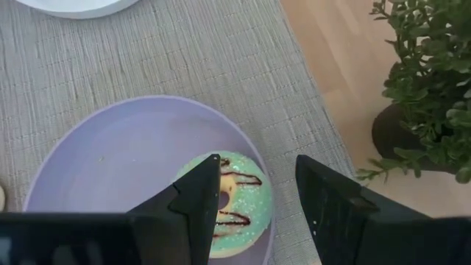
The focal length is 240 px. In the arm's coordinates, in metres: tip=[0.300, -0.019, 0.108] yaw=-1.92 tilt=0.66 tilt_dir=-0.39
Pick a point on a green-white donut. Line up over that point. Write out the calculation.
Green-white donut: pixel (238, 202)
Where the gripper would land: (246, 187)
Error right in the image ≈ -0.007 m
Error up in the image ≈ -0.011 m
Image right, in the arm's axes = (cos(yaw), sin(yaw)) = (cos(-1.92), sin(-1.92)) = (-0.342, -0.940)
Image up, in the arm's axes = (-sin(yaw), cos(yaw)) = (0.940, -0.342)
Move = error right × image right + error up × image up = -0.007 × (-0.342, -0.940) + (-0.011) × (0.940, -0.342) = (-0.008, 0.010) m
Target = tip + move = (0.300, -0.019) + (-0.008, 0.010) = (0.292, -0.009) m
Distance to move = √((-0.008)² + 0.010²) = 0.013 m
Already lined up (within 0.02 m)? 0.013 < 0.02, so yes
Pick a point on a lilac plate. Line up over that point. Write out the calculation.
Lilac plate: pixel (110, 162)
Where the gripper would land: (246, 187)
Error right in the image ≈ -0.122 m
Error up in the image ≈ 0.025 m
Image right, in the arm's axes = (cos(yaw), sin(yaw)) = (cos(-1.92), sin(-1.92)) = (-0.342, -0.940)
Image up, in the arm's axes = (-sin(yaw), cos(yaw)) = (0.940, -0.342)
Move = error right × image right + error up × image up = -0.122 × (-0.342, -0.940) + 0.025 × (0.940, -0.342) = (0.065, 0.106) m
Target = tip + move = (0.300, -0.019) + (0.065, 0.106) = (0.365, 0.087) m
Distance to move = √(0.065² + 0.106²) = 0.124 m
Already lined up (within 0.02 m)? 0.124 ≥ 0.02, so no
